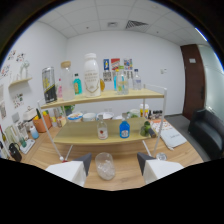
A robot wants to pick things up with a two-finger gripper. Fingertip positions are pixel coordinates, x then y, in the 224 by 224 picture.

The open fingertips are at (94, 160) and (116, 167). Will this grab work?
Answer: Yes

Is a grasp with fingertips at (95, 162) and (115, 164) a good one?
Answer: Yes

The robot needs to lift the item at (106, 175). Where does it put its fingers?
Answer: [[93, 165], [115, 161]]

